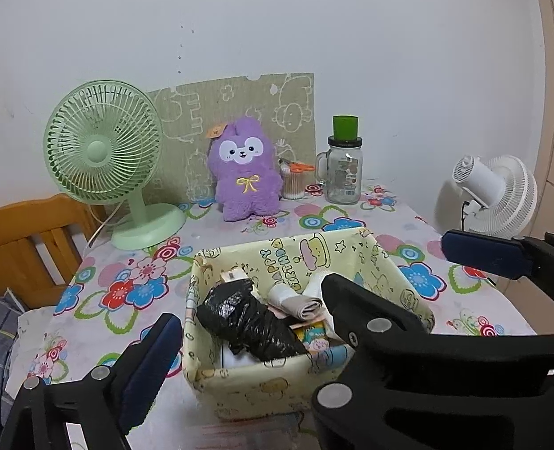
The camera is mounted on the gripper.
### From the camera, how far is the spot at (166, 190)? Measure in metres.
0.635 metres

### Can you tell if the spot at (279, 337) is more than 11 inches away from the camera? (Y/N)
N

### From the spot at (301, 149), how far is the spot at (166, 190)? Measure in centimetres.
34.8 centimetres

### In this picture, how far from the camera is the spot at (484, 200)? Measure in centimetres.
62.3 centimetres

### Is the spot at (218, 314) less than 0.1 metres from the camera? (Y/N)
N

